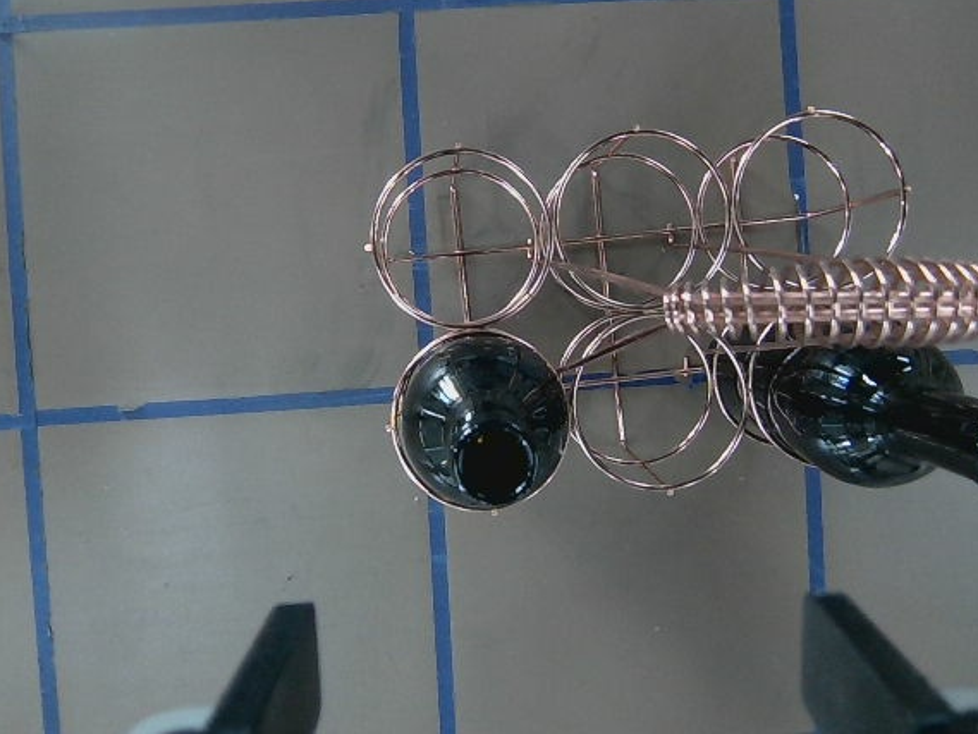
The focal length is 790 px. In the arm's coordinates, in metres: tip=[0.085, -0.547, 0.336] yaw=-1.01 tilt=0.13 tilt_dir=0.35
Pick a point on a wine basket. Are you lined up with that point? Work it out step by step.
Wine basket: pixel (836, 301)
Spot straight below the gripper: (502, 432)
Gap right in the picture ~ 0.062 m
Gap up in the picture ~ 0.063 m
Picture right, in the arm's axes = (cos(yaw), sin(yaw)) = (cos(-1.01), sin(-1.01)) = (0.532, -0.847)
Picture up, in the arm's axes = (-sin(yaw), cos(yaw)) = (0.847, 0.532)
Move = gap right * picture right + gap up * picture up = 0.062 * (0.532, -0.847) + 0.063 * (0.847, 0.532) = (0.086, -0.019) m
New position = tip + move = (0.085, -0.547) + (0.086, -0.019) = (0.171, -0.566) m
Length of the move = sqrt(0.086**2 + (-0.019)**2) = 0.088 m
Lined up (within 0.02 m)? 0.088 >= 0.02, so no
